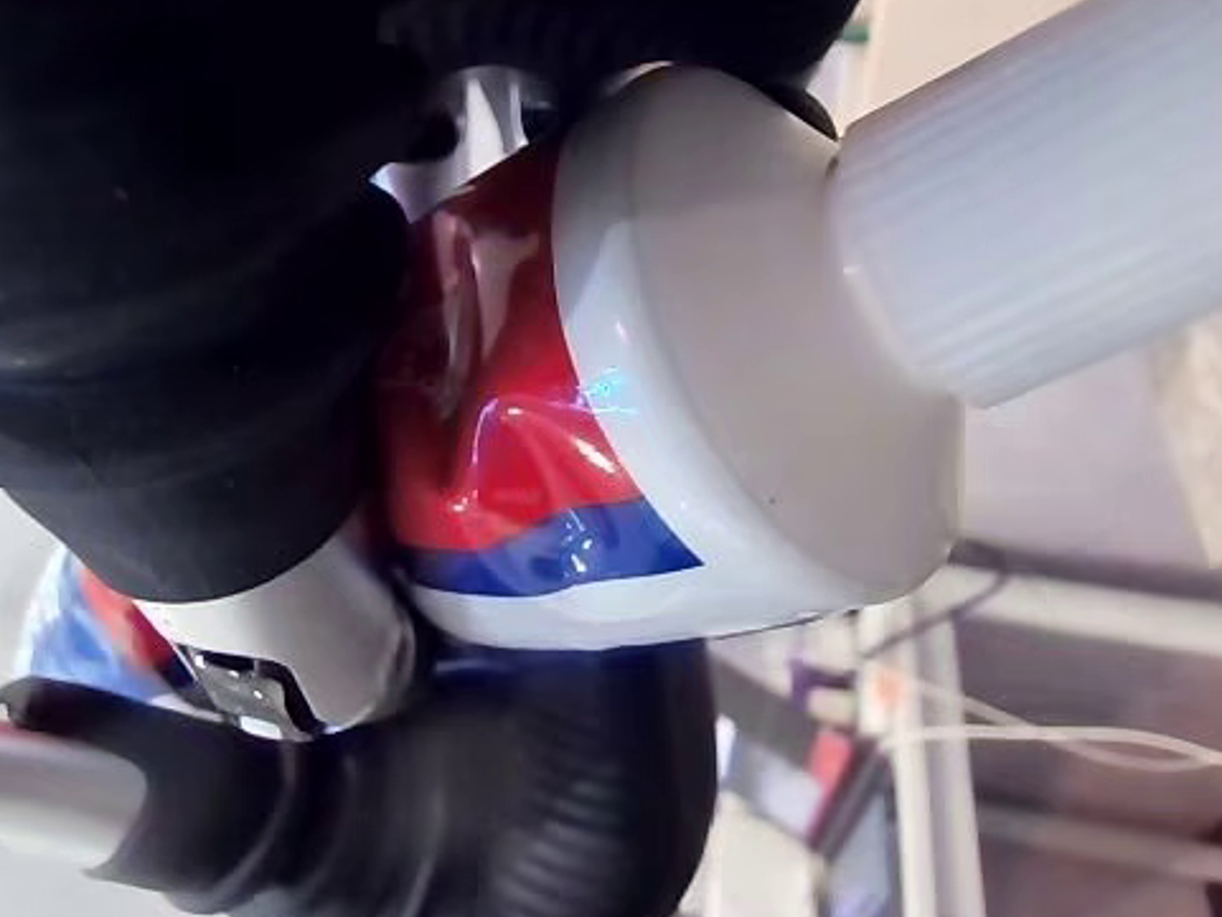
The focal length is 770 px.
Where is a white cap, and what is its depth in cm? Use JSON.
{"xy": [1144, 161], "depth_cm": 5.5}
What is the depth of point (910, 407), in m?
0.069
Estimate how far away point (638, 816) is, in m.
0.109
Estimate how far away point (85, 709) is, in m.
0.120
